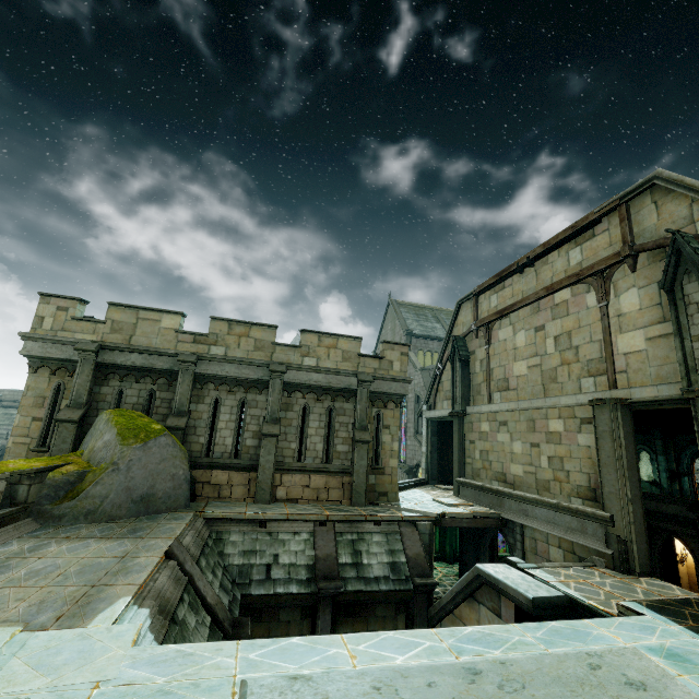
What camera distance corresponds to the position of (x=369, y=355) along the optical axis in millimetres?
14695

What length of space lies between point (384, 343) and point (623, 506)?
30.4 ft

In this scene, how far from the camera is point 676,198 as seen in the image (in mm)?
9336

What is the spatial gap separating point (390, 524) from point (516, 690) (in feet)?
35.9

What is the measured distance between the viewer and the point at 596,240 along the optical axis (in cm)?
1152

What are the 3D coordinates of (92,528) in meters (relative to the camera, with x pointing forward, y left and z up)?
(8.34, 6.13, -4.26)

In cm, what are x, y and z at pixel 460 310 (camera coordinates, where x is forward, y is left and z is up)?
(1931, -613, 214)

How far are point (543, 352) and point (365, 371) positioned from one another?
6.81 m

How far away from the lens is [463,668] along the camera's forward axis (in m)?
1.97

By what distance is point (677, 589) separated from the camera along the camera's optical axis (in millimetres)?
8008

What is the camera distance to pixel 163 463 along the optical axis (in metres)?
10.5

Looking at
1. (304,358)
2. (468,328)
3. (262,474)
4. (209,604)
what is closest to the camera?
(209,604)

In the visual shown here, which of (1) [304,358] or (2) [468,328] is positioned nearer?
(1) [304,358]

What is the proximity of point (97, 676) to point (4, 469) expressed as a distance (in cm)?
746

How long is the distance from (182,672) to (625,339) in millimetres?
12332

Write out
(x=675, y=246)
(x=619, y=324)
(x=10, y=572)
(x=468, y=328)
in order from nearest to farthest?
(x=10, y=572) → (x=675, y=246) → (x=619, y=324) → (x=468, y=328)

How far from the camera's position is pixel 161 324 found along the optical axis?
13.0 meters

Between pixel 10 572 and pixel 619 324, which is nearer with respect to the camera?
pixel 10 572

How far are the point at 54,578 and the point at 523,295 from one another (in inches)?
635

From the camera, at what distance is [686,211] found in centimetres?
906

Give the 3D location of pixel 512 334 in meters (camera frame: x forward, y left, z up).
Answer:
(14.92, -6.97, 0.63)

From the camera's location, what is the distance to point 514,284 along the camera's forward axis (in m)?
15.2

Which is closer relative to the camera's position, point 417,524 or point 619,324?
point 619,324
